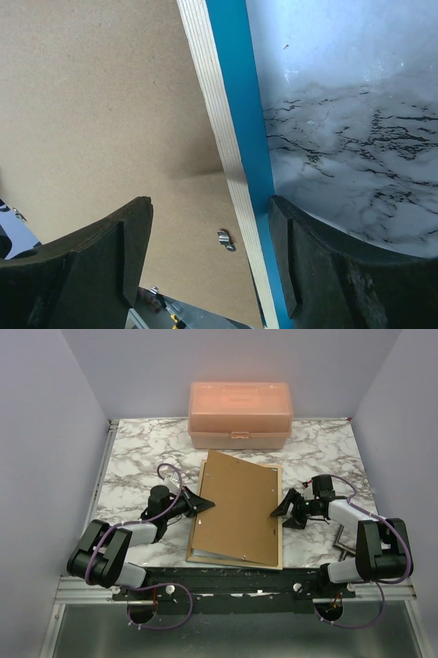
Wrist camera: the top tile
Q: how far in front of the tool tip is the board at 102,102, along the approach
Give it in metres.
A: 0.050 metres forward.
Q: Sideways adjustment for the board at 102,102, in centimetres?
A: 6.4 centimetres left, roughly.
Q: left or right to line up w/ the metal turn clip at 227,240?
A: Right.
